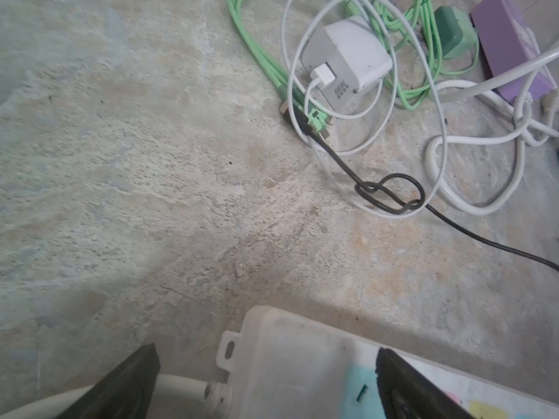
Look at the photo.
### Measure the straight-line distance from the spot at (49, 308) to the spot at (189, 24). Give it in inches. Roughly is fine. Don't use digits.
Seven inches.

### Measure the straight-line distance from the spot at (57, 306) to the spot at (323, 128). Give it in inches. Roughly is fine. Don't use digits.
Seven inches.

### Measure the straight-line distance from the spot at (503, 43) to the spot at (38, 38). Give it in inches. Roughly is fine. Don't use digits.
Eighteen inches.

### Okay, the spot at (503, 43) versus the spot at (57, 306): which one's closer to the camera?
The spot at (57, 306).

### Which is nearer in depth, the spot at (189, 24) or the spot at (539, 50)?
The spot at (189, 24).

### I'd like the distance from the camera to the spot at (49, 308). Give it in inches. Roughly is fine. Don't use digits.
Three inches.

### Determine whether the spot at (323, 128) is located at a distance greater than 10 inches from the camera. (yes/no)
No.

